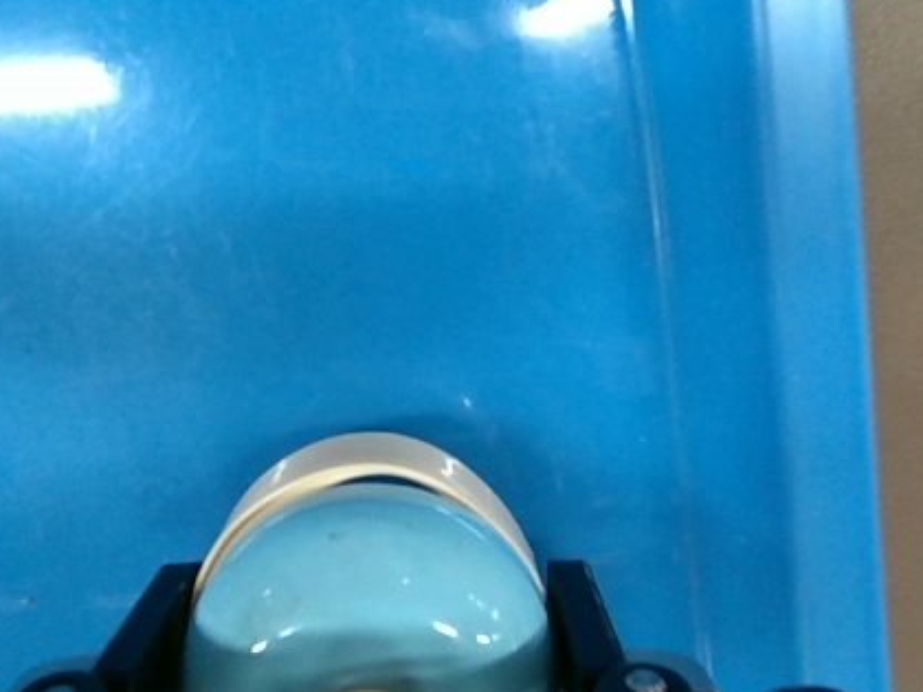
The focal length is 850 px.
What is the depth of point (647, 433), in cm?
15.9
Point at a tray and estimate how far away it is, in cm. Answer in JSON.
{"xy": [809, 198], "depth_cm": 12.4}
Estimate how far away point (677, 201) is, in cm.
14.6
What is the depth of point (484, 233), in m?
0.15
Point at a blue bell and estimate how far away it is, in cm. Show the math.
Pixel: (370, 638)
Endpoints: (190, 621), (548, 621)
Apparent size = 548 - 190 = 358 px
Actual size ≈ 5.3 cm
Depth = focal length · actual size / apparent size = 850 · 5.3 / 358 = 12.6 cm
